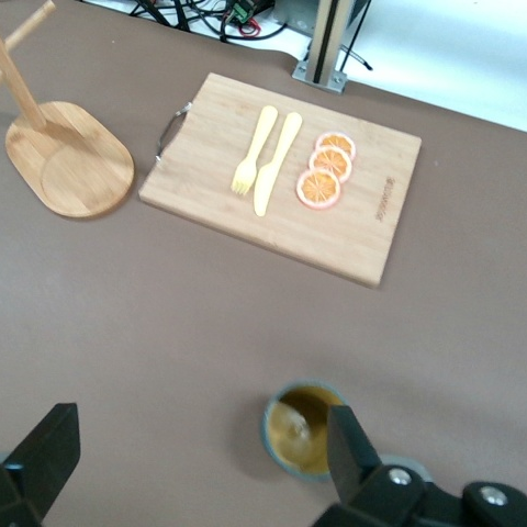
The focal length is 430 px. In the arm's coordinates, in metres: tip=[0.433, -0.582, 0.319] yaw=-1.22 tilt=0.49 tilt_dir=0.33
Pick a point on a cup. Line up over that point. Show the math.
Cup: pixel (300, 432)
Going straight down, the gripper lands at: (219, 443)
Error right in the image ≈ 0.088 m
Error up in the image ≈ 0.010 m
Image right, in the arm's axes = (cos(yaw), sin(yaw)) = (cos(-1.22), sin(-1.22)) = (0.344, -0.939)
Image up, in the arm's axes = (-sin(yaw), cos(yaw)) = (0.939, 0.344)
Move = error right · image right + error up · image up = 0.088 · (0.344, -0.939) + 0.010 · (0.939, 0.344) = (0.040, -0.079) m
Target = tip + move = (0.433, -0.582) + (0.040, -0.079) = (0.473, -0.661) m
Distance to move = √(0.040² + (-0.079)²) = 0.089 m
Lined up before the move (within 0.02 m)? 0.089 ≥ 0.02, so no
